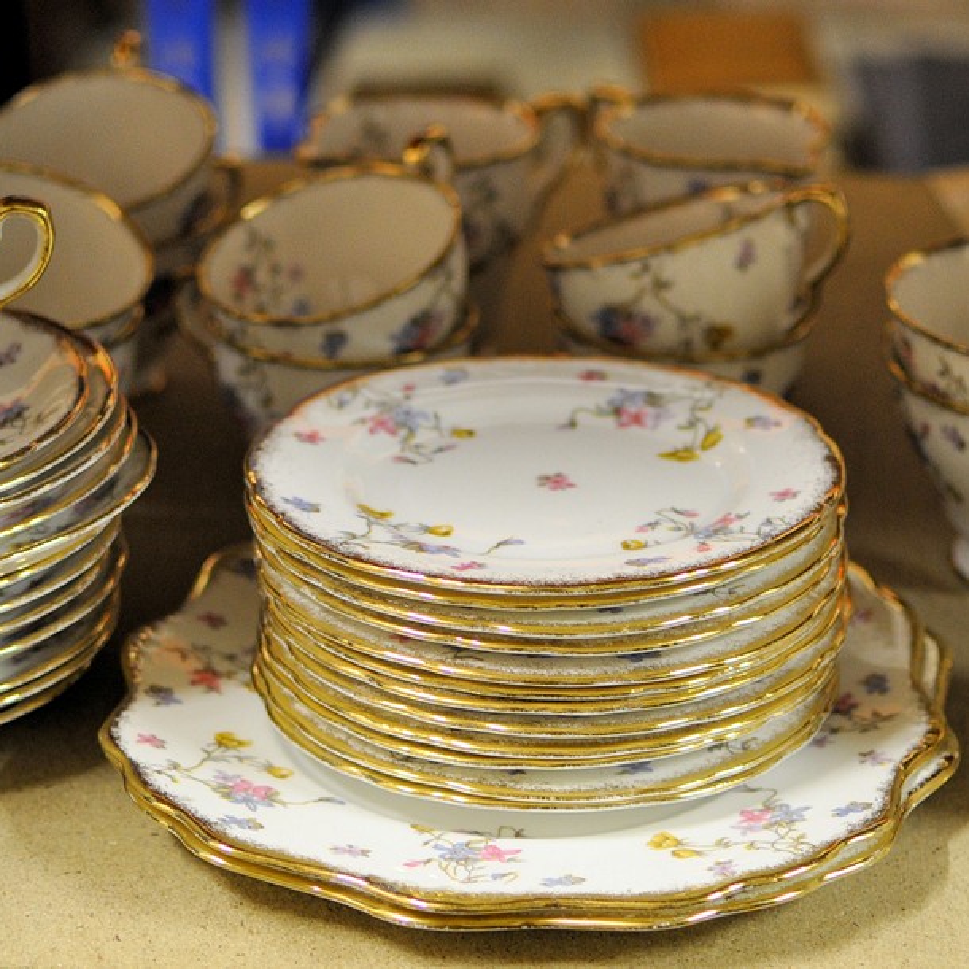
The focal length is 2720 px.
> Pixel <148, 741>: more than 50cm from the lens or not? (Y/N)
Y
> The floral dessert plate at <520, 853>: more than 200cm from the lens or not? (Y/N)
N
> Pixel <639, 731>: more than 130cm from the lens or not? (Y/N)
N
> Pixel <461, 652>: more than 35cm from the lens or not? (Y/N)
Y
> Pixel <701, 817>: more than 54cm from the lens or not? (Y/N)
Y
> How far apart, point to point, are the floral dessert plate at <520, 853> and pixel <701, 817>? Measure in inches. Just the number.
2.1
